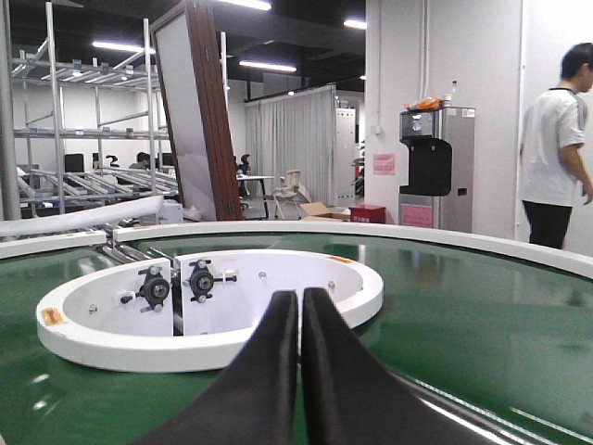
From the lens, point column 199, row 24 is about 200.1 cm away.
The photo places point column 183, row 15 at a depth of 199.4 cm.
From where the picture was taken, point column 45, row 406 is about 53.5 cm away.
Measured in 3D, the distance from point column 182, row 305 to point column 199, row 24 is 136.5 cm.
